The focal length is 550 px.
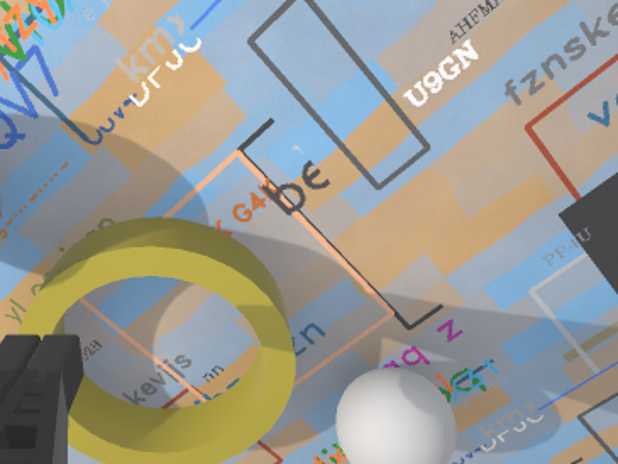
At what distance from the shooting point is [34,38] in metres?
0.157

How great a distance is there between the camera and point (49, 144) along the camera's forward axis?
0.558 ft

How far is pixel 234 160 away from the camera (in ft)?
0.599

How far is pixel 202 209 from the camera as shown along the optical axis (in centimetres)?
18.8

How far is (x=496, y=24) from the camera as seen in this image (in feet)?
0.588

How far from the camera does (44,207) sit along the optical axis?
0.585 ft

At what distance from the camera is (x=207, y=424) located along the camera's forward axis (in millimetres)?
210
